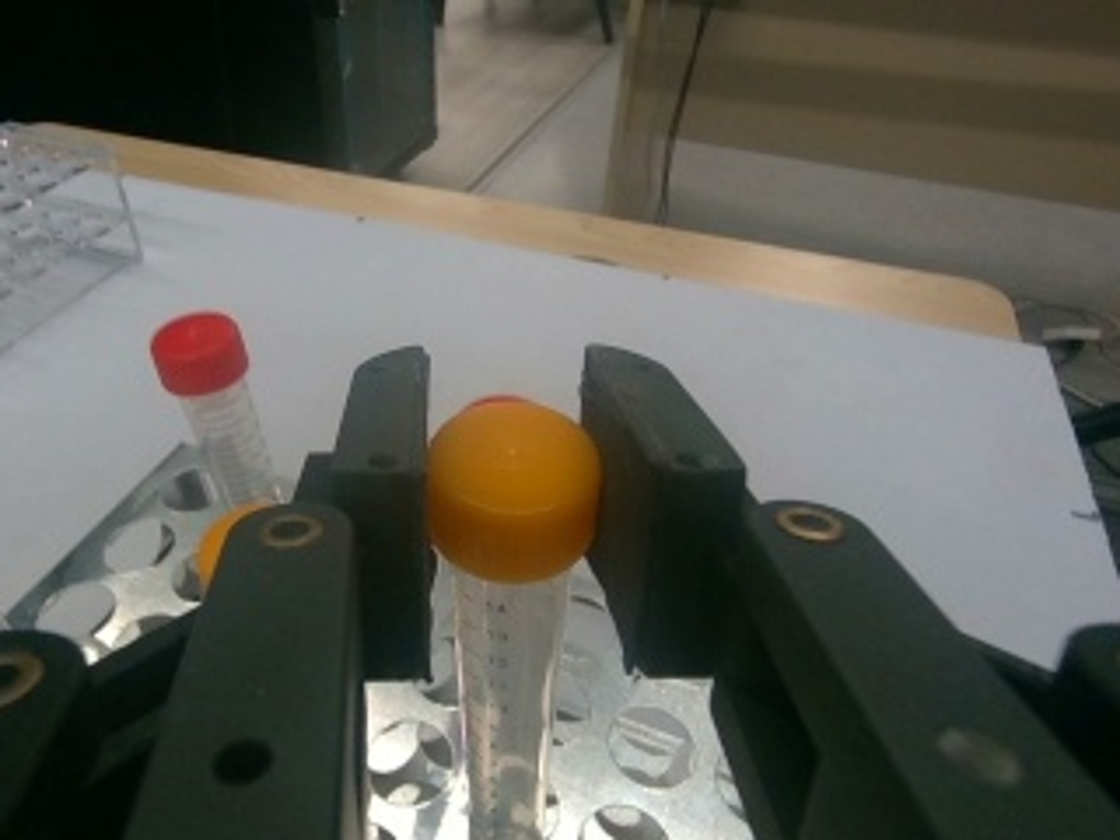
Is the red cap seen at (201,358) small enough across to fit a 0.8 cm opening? No
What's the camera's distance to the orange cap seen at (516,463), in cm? 9.0
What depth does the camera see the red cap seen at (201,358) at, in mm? 172
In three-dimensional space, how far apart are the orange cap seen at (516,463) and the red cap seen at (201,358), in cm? 10.6
